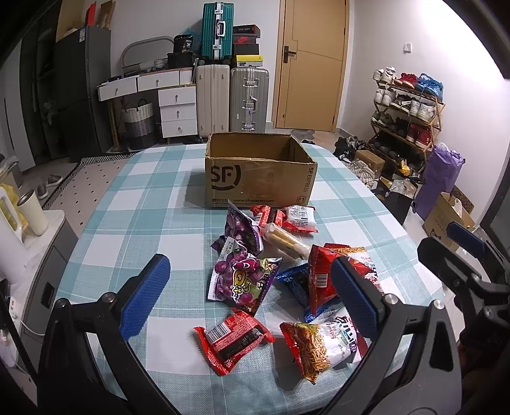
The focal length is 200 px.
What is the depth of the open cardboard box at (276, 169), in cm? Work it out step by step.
Physical span ≈ 23.5 cm
Opposite edges: (204, 170), (317, 169)
Span in the image = √((317 − 204)² + (170 − 169)²) = 113 px
Depth = focal length × physical span ÷ span in the image = 200 × 23.5 ÷ 113 = 41.6 cm
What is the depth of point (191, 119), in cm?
209.4
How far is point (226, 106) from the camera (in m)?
2.146
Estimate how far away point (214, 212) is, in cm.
44.3
